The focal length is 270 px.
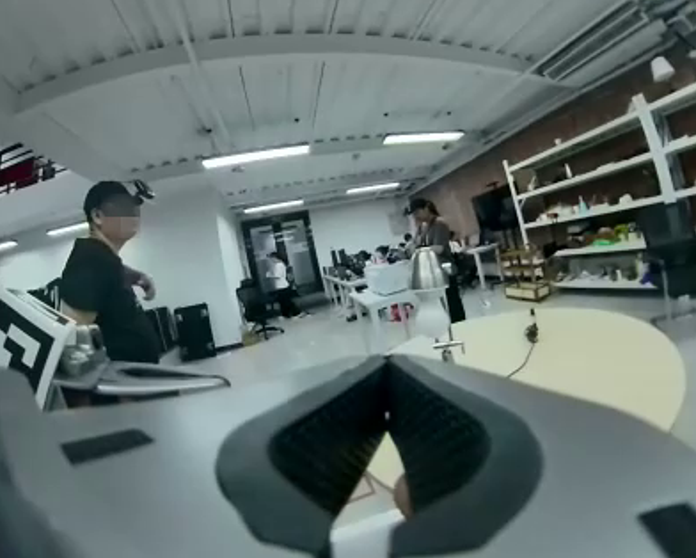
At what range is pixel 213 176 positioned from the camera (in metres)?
3.916

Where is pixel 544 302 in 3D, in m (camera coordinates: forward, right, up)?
(2.789, 2.353, -0.392)

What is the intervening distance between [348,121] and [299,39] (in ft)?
5.313

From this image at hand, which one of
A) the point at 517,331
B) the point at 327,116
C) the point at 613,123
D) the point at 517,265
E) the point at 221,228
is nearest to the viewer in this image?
the point at 517,331

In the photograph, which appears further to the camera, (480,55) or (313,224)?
(313,224)

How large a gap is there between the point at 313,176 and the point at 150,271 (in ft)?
10.992

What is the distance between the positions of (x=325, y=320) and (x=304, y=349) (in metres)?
1.394

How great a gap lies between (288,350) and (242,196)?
10.037ft

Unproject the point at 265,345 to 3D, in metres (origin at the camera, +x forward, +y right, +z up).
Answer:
(4.388, -1.328, -1.087)

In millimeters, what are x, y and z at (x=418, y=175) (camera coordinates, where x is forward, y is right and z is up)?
(5055, 1422, 2112)

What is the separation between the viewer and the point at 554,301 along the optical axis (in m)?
2.686

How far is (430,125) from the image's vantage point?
3.440 m

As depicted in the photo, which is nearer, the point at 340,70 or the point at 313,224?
the point at 340,70

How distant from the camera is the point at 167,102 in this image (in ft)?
6.333

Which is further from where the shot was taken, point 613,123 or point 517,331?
point 613,123

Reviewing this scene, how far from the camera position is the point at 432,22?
141.6 centimetres

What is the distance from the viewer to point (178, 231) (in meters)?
4.247

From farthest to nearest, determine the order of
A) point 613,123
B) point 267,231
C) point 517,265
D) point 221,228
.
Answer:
point 267,231, point 221,228, point 517,265, point 613,123

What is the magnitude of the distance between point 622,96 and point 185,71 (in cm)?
426.9

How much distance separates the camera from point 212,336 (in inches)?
170.19

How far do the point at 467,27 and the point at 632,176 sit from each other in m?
2.409

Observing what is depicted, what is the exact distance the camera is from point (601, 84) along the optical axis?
5.642ft

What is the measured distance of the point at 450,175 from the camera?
203.74 inches
